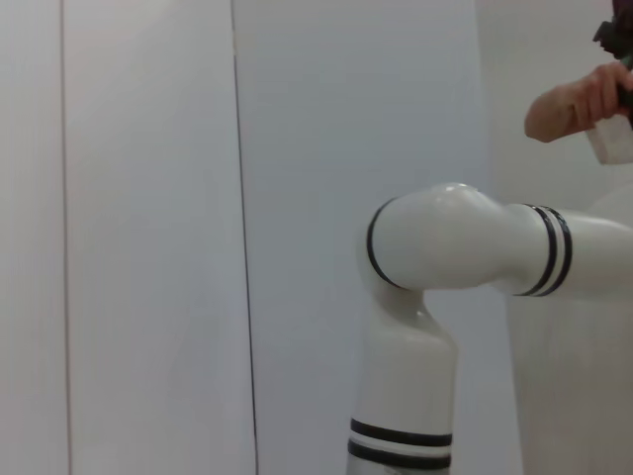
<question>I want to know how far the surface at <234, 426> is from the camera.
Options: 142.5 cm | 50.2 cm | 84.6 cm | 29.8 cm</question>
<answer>84.6 cm</answer>
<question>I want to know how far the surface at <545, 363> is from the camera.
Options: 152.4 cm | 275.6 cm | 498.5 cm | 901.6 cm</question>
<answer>152.4 cm</answer>
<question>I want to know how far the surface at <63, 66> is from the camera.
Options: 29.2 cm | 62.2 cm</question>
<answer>62.2 cm</answer>
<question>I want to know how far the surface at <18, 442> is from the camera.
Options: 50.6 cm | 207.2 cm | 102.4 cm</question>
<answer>50.6 cm</answer>
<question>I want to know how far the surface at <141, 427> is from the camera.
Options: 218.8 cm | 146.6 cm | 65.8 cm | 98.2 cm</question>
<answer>65.8 cm</answer>
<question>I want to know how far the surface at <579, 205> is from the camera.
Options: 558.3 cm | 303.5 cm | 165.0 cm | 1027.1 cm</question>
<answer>165.0 cm</answer>
